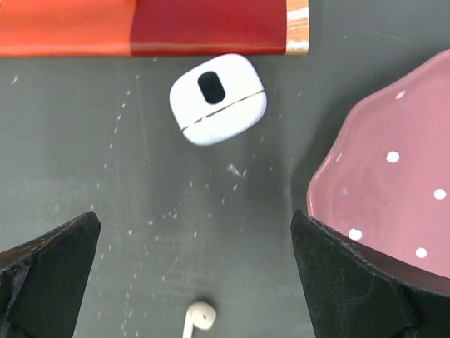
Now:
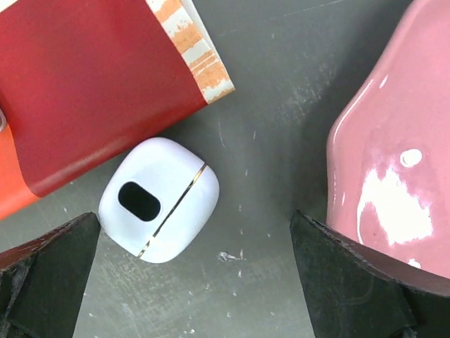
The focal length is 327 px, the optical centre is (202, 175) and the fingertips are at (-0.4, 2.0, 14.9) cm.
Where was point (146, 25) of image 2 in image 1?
out of view
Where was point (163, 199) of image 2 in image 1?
[227, 94]
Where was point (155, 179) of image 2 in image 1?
[229, 78]
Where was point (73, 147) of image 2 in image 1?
[177, 33]
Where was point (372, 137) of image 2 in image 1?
[376, 129]
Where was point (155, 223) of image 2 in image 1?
[212, 108]
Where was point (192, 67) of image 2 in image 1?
[289, 23]
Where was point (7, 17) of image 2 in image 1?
out of view
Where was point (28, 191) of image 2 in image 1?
[127, 46]
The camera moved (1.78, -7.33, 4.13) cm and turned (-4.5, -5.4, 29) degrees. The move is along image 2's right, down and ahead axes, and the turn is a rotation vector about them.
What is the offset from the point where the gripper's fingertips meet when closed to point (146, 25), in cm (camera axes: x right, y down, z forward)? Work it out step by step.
Match in image 1: out of view, so can't triangulate
Depth ≈ 13.1 cm
Right of the camera = (x − centre x) × depth ÷ focal length = (146 − 202) × 13.1 ÷ 327 = -2.2 cm
Down from the camera = (y − centre y) × depth ÷ focal length = (25 − 175) × 13.1 ÷ 327 = -6.0 cm
Offset = (right, down, depth) − fingertips = (-2.2, -6.0, 13.1) − (-0.4, 2.0, 14.9) = (-1.8, -8.0, -1.8) cm
Is that point where the fingertips would close? no
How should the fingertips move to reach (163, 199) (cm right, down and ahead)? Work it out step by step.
Match in image 1: (227, 94)
Lens distortion: small
Corrected for the turn = (227, 94) rotated by (4.5, 5.4, -29) degrees = (208, 57)
Parallax in y = 57 − 199 = -142 px
Pixels from centre = 57 − 175 = -118 px
Depth = (focal length × move down − pixels from centre × move ahead) ÷ parallax = (327 × (-7.33) − (-118) × 4.13) ÷ (-142) = (-2396.91 − (-487.34)) ÷ (-142) = -1909.57 ÷ (-142) = 13.4 cm
Right of the camera = (x − centre x) × depth ÷ focal length = (163 − 202) × 13.4 ÷ 327 = -1.6 cm
Down from the camera = (y − centre y) × depth ÷ focal length = (199 − 175) × 13.4 ÷ 327 = 1.0 cm
Offset = (right, down, depth) − fingertips = (-1.6, 1.0, 13.4) − (-0.4, 2.0, 14.9) = (-1.2, -1.0, -1.5) cm
Is that point where the fingertips would close? maybe
